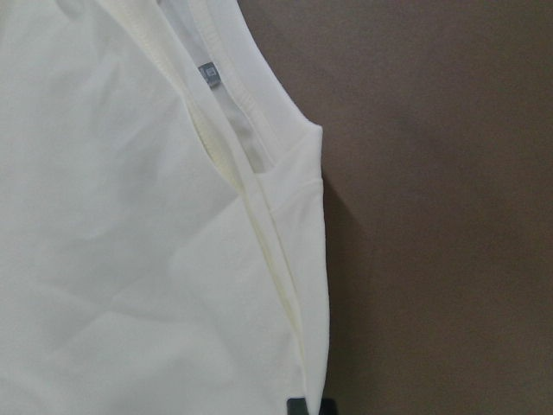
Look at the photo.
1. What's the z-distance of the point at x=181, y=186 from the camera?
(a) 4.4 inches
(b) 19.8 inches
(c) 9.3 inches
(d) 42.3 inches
c
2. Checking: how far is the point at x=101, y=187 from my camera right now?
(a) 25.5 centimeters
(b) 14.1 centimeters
a
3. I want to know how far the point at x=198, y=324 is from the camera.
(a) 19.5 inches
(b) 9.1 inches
b
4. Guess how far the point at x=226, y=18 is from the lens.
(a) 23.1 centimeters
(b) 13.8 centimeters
a
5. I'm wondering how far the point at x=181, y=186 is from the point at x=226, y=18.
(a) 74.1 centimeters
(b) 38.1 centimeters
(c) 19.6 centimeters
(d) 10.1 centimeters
d
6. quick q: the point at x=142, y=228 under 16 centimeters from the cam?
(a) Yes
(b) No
b
